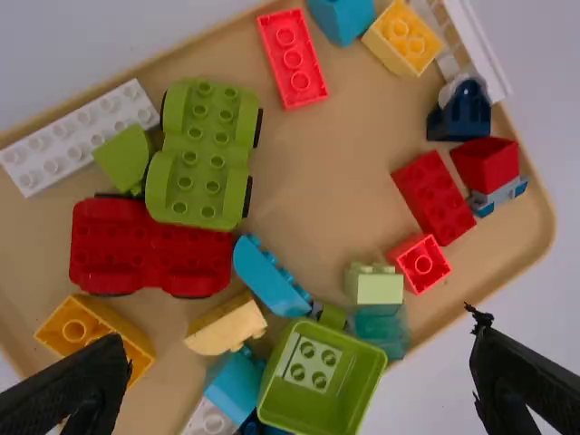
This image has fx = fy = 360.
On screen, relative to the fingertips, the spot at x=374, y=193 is higher.
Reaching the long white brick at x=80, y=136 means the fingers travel 5.4 inches left, 0.9 inches up and 6.0 inches forward.
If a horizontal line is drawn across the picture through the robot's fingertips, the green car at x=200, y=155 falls above it.
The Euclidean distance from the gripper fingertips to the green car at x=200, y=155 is 6.0 inches.
